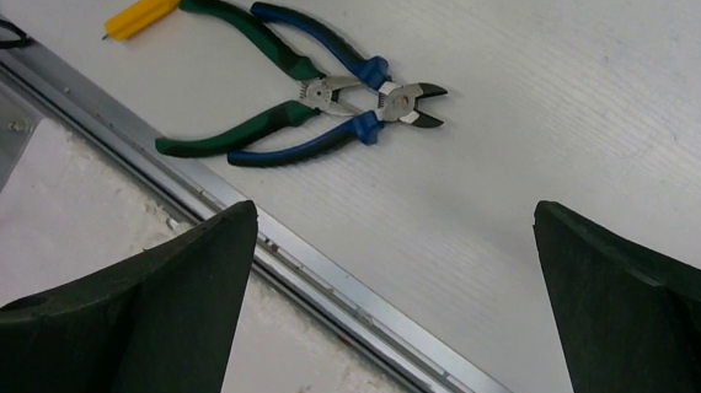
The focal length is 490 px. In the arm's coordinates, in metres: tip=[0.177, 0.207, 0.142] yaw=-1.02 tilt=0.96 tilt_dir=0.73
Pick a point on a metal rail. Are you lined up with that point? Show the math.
Metal rail: at (370, 308)
Going straight down, the gripper lands at: (458, 199)
Error right in the picture: about -0.058 m
Error up in the picture: about -0.070 m
Picture right, in the arm's axes = (cos(yaw), sin(yaw)) = (cos(-1.02), sin(-1.02)) = (0.523, -0.852)
Picture up, in the arm's axes = (-sin(yaw), cos(yaw)) = (0.852, 0.523)
Move = error right * picture right + error up * picture up = -0.058 * (0.523, -0.852) + (-0.070) * (0.852, 0.523) = (-0.090, 0.013) m
New position = tip + move = (0.177, 0.207) + (-0.090, 0.013) = (0.087, 0.220) m
Length of the move = sqrt((-0.090)^2 + 0.013^2) = 0.091 m
Lined up (within 0.02 m)? 0.091 >= 0.02, so no
